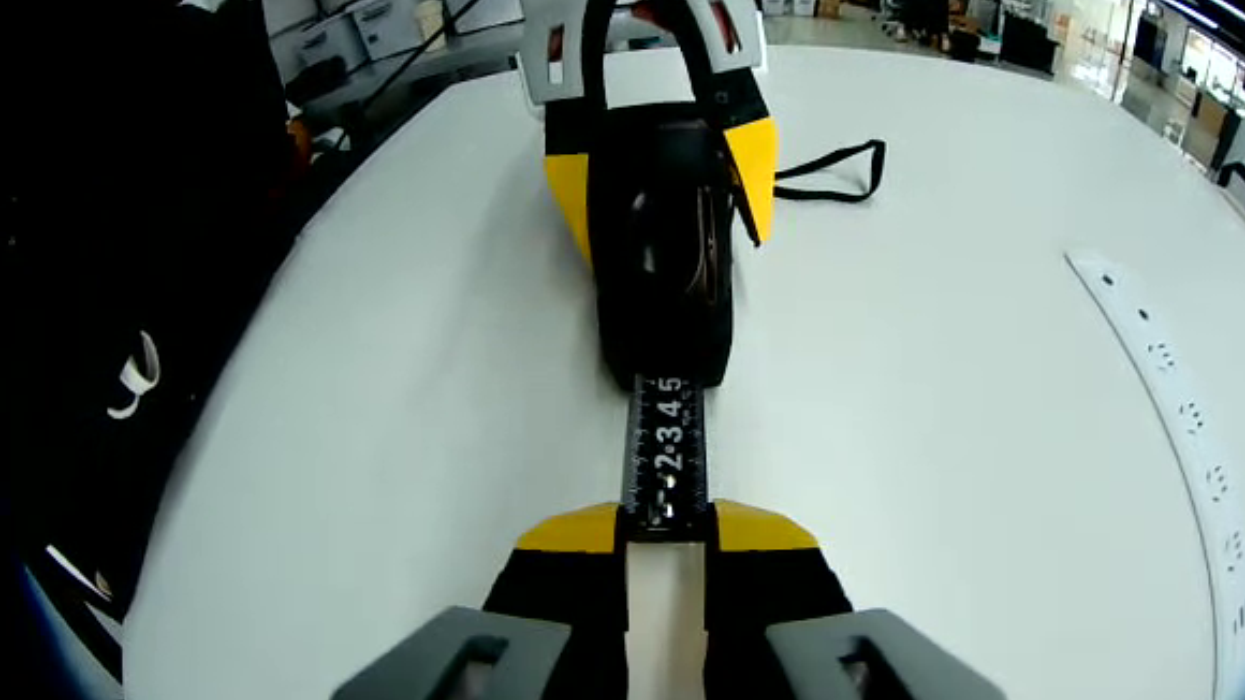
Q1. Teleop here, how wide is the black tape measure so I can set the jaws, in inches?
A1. Around 0.9 in

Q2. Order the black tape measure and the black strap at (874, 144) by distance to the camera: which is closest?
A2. The black tape measure

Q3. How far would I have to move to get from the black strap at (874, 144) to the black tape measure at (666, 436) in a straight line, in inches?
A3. Around 8.2 in

